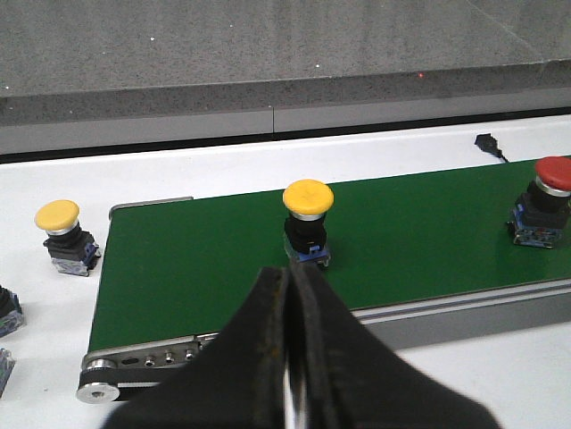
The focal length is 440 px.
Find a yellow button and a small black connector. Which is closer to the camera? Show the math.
Yellow button: pixel (308, 196), depth ≈ 32.8 cm
Small black connector: pixel (484, 142), depth ≈ 60.2 cm
Compare the depths: 32.8 < 60.2
Closer: yellow button
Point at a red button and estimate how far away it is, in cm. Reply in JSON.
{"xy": [554, 169], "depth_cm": 35.2}
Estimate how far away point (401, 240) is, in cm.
39.0
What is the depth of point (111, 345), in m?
0.316
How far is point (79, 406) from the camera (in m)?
0.352
